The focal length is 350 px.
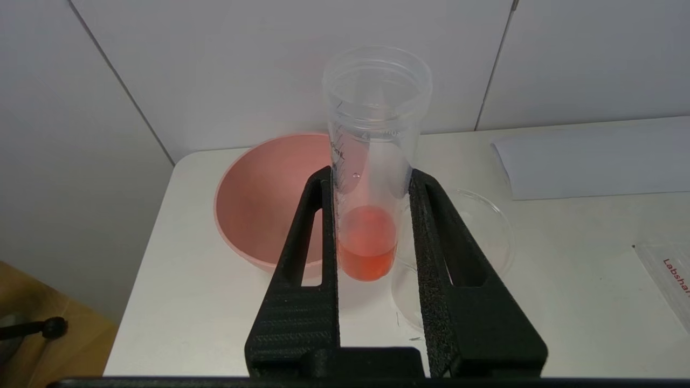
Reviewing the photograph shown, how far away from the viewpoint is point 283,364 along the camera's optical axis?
0.067 meters

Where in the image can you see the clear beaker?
(490,234)

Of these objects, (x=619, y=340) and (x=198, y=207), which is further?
(x=198, y=207)

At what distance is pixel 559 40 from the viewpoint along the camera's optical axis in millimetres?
357

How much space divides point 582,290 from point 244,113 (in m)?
0.391

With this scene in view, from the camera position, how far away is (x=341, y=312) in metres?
0.316

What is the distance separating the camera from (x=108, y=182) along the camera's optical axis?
485mm

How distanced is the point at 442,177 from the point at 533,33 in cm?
17.2

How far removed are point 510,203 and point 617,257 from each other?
0.346 feet

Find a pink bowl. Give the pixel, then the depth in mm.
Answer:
(258, 204), 359 mm

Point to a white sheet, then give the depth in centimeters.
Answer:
(592, 161), 39.7 centimeters

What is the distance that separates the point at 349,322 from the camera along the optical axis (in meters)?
0.309

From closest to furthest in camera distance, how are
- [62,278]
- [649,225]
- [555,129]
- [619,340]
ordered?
[619,340], [649,225], [555,129], [62,278]

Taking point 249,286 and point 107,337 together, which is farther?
point 107,337

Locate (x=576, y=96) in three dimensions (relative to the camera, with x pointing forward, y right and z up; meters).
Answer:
(0.414, 0.282, 0.114)

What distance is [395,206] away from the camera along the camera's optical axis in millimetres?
125

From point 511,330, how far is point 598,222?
1.196 ft

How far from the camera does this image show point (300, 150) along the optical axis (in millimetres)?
363

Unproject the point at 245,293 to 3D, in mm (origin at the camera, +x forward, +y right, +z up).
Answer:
(333, -93, -98)

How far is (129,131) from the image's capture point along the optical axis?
41.6cm
